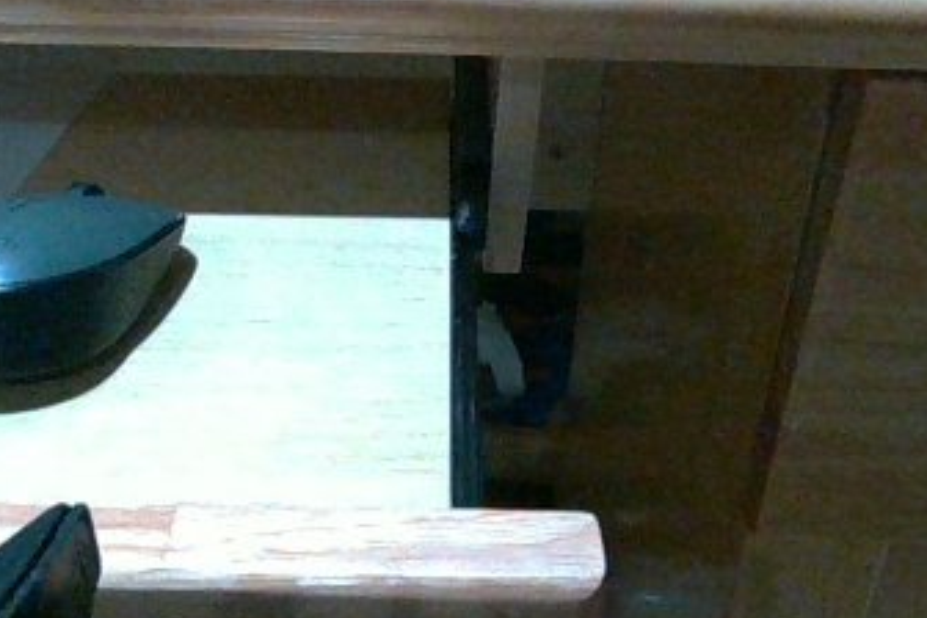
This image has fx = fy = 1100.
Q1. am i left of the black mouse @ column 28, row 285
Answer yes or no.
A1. No

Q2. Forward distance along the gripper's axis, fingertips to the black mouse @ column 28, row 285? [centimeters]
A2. 15.1 cm

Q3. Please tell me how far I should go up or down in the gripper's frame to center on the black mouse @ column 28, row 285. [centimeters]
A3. 6.0 cm down

